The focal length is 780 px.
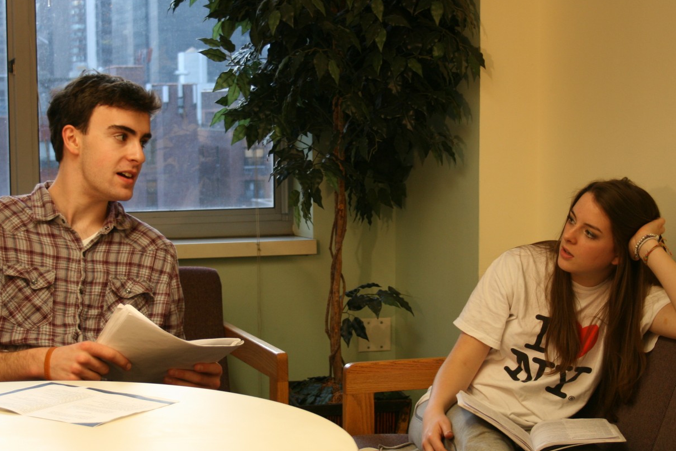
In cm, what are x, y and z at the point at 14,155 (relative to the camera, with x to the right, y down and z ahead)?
(-121, -26, 294)

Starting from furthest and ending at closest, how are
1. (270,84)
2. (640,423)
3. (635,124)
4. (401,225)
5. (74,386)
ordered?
(401,225) > (270,84) > (635,124) > (640,423) > (74,386)

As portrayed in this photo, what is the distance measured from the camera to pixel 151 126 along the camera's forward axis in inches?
120

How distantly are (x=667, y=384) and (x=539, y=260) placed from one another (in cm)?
41

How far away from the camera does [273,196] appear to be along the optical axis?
329 cm

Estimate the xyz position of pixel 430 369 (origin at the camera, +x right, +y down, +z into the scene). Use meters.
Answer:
(0.25, 0.39, 2.10)

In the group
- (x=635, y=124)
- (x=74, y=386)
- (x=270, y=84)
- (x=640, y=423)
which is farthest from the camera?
(x=270, y=84)

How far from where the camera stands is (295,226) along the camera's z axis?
3.29m

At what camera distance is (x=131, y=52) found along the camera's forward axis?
10.1 ft

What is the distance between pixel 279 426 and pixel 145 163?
6.98ft

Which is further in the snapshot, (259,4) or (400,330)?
(400,330)

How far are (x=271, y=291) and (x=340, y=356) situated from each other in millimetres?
483

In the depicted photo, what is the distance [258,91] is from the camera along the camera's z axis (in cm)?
267

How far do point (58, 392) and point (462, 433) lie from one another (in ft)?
2.74

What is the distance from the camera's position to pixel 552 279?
186 centimetres

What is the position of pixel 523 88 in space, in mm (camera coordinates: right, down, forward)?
(606, -447, 2554)

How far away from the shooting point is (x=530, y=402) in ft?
5.96

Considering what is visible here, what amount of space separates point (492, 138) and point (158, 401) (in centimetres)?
156

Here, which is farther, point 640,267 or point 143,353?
point 640,267

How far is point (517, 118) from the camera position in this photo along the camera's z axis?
255 centimetres

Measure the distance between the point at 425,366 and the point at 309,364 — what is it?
47.3 inches

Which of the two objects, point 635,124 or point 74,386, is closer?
point 74,386

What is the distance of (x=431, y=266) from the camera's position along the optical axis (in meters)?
2.93
